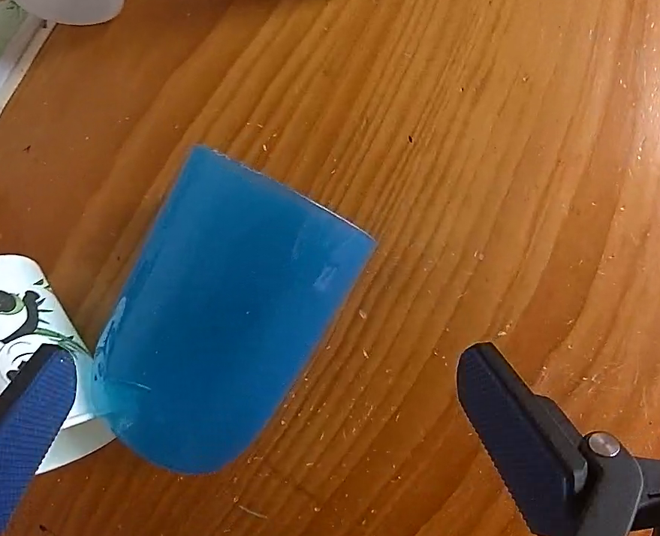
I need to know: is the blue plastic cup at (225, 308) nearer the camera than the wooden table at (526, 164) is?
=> yes
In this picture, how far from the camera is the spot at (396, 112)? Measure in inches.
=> 7.4 inches
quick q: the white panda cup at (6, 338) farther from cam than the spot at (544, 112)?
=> no
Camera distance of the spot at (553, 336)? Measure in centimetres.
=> 17.5 centimetres
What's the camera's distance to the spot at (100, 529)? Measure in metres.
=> 0.192 metres
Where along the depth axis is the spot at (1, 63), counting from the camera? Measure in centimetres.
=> 20.6 centimetres
